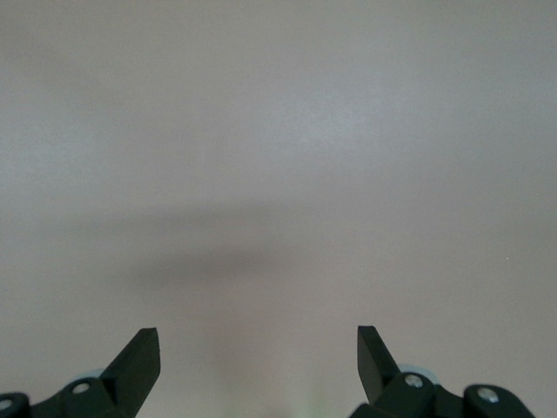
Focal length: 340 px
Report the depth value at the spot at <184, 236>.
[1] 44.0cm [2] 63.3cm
2
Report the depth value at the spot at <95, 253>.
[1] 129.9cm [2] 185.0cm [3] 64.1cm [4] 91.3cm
3
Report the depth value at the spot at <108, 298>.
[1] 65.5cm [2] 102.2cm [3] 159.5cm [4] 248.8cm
1
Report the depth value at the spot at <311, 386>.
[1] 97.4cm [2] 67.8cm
2
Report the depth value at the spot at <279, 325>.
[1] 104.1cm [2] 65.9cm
2
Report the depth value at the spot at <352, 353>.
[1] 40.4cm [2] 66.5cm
2
